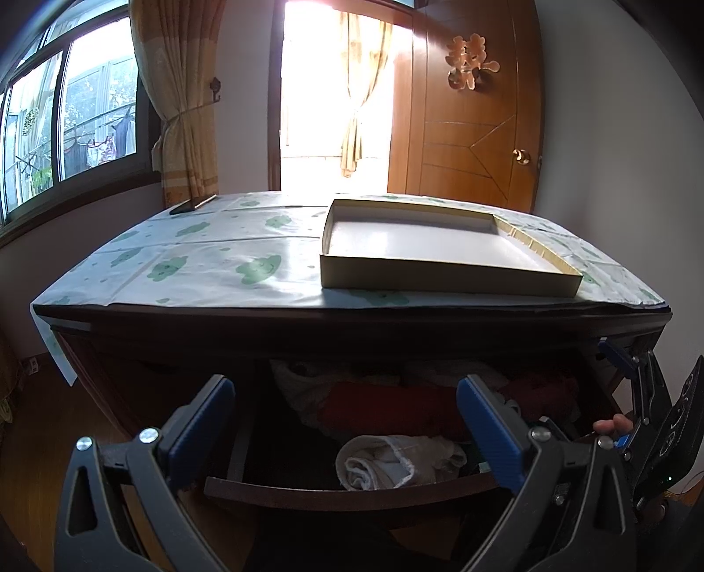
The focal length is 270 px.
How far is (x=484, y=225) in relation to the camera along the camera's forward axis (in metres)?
0.422

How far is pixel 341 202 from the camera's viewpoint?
40.0 cm

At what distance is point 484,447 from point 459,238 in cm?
32.7

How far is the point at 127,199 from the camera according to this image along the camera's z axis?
2.674 feet

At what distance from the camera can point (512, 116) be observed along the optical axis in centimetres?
68.2

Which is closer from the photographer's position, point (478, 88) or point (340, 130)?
point (478, 88)

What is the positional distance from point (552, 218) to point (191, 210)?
3.453 feet

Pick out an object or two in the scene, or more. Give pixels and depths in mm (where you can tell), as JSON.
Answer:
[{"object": "counter", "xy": [229, 264], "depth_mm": 233}, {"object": "drawer", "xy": [352, 495]}, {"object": "open shallow box", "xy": [440, 282], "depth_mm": 201}]

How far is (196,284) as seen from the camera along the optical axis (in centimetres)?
19.6

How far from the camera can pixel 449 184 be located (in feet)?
3.494

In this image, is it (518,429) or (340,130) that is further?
(340,130)

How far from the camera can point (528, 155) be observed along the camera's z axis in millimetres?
692

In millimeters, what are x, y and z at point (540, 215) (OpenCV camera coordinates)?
(674, -308, 766)

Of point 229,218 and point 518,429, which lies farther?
point 229,218

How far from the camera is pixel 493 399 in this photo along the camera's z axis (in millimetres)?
72

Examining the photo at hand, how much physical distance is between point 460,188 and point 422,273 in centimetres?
102.8

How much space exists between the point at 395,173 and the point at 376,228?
122.9cm

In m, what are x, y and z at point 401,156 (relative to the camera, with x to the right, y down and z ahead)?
(0.272, -0.779, 1.296)
